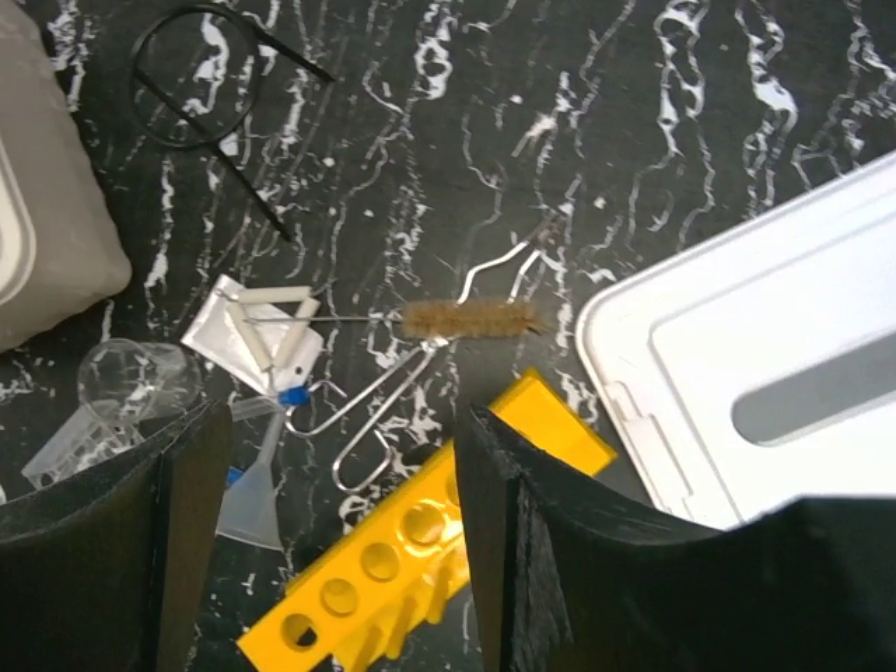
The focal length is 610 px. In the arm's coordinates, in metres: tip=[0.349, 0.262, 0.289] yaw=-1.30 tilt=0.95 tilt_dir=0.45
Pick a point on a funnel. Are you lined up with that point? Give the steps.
Funnel: pixel (248, 521)
Spot straight below the gripper: (452, 389)
Offset right in the picture ~ -0.146 m
Offset up in the picture ~ -0.093 m
Picture right, in the arm's axes = (cos(yaw), sin(yaw)) = (cos(-1.30), sin(-1.30)) = (0.267, -0.964)
Picture up, in the arm's axes = (-sin(yaw), cos(yaw)) = (0.964, 0.267)
Move = offset right * picture right + offset up * picture up = -0.146 * (0.267, -0.964) + (-0.093) * (0.964, 0.267) = (-0.129, 0.116) m
Target = tip + move = (0.349, 0.262) + (-0.129, 0.116) = (0.220, 0.378) m
Length of the move = sqrt((-0.129)**2 + 0.116**2) = 0.173 m
Lined up (within 0.02 m)? 0.173 >= 0.02, so no
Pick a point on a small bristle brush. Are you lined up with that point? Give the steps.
Small bristle brush: pixel (482, 318)
Spot straight below the gripper: (452, 389)
Offset right in the picture ~ 0.022 m
Offset up in the picture ~ 0.046 m
Picture right, in the arm's axes = (cos(yaw), sin(yaw)) = (cos(-1.30), sin(-1.30)) = (0.267, -0.964)
Picture up, in the arm's axes = (-sin(yaw), cos(yaw)) = (0.964, 0.267)
Move = offset right * picture right + offset up * picture up = 0.022 * (0.267, -0.964) + 0.046 * (0.964, 0.267) = (0.050, -0.009) m
Target = tip + move = (0.349, 0.262) + (0.050, -0.009) = (0.399, 0.253) m
Length of the move = sqrt(0.050**2 + (-0.009)**2) = 0.051 m
Lined up (within 0.02 m)? 0.051 >= 0.02, so no
